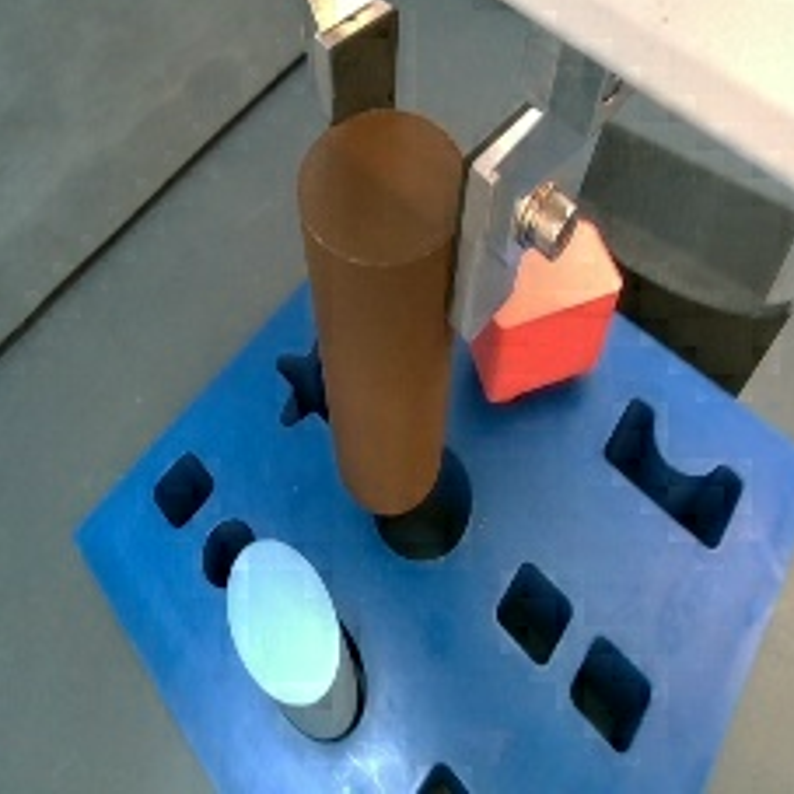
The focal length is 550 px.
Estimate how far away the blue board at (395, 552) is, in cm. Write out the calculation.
Physical size ≈ 28.3 cm
Edge pixels: (86, 525), (779, 586)
Size in the image = √((779 − 86)² + (586 − 525)²) = 696 px
Depth = focal length × physical size / size in the image = 550 × 28.3 / 696 = 22.4 cm
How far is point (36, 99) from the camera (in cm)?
35.7
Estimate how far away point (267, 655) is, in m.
0.162
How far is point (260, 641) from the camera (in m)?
0.164
